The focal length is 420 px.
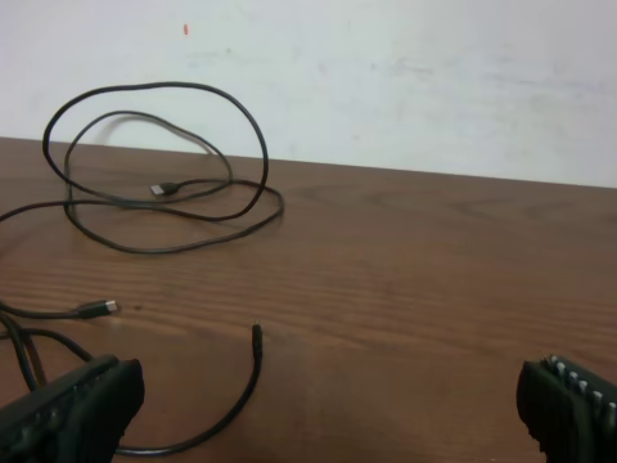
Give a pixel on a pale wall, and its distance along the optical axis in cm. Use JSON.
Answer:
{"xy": [459, 77], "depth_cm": 53.8}

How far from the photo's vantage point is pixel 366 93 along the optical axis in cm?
55.8

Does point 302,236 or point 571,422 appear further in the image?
point 302,236

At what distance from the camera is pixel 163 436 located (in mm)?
255

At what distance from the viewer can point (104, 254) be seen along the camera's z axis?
0.409 m

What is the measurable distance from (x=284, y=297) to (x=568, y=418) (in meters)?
0.302

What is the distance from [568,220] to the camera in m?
0.504

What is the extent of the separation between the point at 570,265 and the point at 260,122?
1.398 feet

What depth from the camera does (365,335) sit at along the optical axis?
0.330m

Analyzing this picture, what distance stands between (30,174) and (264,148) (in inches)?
11.73

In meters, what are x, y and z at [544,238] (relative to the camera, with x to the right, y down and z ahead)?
(0.273, 0.008, 0.465)

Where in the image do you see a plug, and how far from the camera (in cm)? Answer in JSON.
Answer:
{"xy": [102, 309], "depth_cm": 33.5}

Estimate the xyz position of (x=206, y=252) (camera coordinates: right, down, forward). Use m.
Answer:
(-0.100, 0.021, 0.417)

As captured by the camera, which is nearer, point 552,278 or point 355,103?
point 552,278

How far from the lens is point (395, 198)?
532 mm

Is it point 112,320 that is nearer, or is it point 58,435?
point 58,435

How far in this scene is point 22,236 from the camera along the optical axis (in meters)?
0.429

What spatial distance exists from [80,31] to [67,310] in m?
0.399

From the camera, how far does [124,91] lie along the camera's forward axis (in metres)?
0.588
